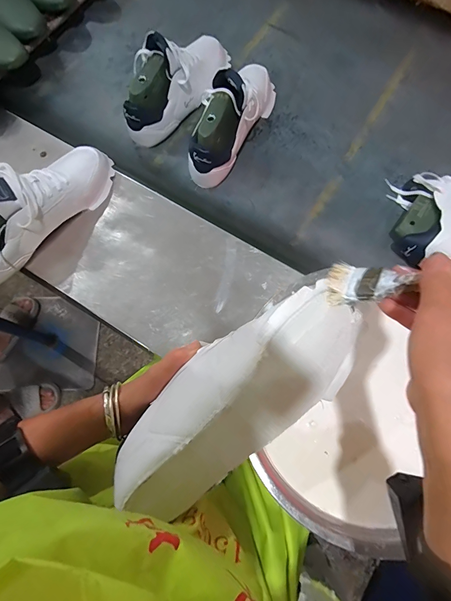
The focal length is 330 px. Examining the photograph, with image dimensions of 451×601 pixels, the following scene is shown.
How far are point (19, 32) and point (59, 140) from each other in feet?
0.823

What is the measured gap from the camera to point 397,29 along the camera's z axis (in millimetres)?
744

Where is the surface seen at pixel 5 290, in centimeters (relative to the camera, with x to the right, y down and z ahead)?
(-87.0, -3.9, 128.7)

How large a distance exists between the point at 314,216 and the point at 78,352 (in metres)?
1.031

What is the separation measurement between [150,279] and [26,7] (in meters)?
0.631

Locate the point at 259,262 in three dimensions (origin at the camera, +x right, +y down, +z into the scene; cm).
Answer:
(5.6, -6.4, 54.3)

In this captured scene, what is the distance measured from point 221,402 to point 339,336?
129 mm

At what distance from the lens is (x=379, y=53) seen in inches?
28.64

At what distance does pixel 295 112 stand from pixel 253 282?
41.5 cm

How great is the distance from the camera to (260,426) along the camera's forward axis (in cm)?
30.9

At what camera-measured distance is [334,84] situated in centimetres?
71.3

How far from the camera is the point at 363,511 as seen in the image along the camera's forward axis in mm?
385

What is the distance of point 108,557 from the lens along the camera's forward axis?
0.635 feet

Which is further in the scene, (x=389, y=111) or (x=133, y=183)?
(x=389, y=111)

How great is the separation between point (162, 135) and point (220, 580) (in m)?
0.688

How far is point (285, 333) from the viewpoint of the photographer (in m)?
0.288

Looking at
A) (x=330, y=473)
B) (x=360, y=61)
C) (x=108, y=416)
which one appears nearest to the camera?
(x=108, y=416)

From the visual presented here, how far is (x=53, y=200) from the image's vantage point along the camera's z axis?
51.6 centimetres

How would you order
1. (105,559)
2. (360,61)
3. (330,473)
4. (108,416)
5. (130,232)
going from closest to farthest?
(105,559) → (108,416) → (330,473) → (130,232) → (360,61)

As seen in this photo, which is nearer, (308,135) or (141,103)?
(141,103)

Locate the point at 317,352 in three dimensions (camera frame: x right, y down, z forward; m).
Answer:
(0.087, 0.049, 0.307)

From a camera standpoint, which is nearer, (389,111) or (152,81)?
(152,81)

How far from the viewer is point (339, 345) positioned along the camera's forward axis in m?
0.320
